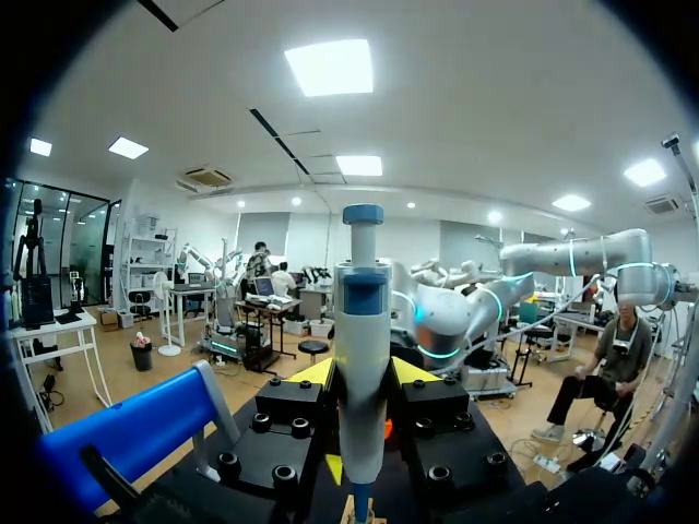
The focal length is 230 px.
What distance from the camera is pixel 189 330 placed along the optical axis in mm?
2904

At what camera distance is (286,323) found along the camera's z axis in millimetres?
3668

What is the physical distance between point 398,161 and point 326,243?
9.278 feet

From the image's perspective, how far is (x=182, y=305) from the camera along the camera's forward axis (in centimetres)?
379.0

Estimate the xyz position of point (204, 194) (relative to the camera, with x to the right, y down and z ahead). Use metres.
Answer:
(-3.321, -1.679, 3.932)

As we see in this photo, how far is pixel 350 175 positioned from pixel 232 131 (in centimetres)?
194.4

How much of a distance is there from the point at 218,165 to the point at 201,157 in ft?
1.253

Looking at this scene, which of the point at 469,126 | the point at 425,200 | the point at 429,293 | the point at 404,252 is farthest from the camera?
the point at 404,252

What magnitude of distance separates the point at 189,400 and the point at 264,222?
18.515 feet

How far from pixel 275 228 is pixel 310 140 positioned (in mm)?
3216

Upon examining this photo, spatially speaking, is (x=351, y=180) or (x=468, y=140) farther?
(x=351, y=180)

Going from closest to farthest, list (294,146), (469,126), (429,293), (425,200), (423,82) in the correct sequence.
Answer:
(429,293) → (423,82) → (469,126) → (294,146) → (425,200)

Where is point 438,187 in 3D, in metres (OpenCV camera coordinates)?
(1.307, -1.443, 3.540)

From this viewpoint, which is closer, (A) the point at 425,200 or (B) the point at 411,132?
(B) the point at 411,132

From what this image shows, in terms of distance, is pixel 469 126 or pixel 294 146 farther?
pixel 294 146

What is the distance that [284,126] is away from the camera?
2007 millimetres

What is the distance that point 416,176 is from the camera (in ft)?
10.588

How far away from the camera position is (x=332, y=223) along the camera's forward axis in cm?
519.8

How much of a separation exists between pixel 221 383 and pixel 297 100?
2.703 m

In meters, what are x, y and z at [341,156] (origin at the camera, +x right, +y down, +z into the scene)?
(-0.250, -1.537, 2.773)

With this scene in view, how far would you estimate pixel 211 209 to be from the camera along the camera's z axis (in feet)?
16.039

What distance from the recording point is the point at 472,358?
198.2 centimetres

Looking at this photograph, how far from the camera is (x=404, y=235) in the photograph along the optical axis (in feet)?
16.908
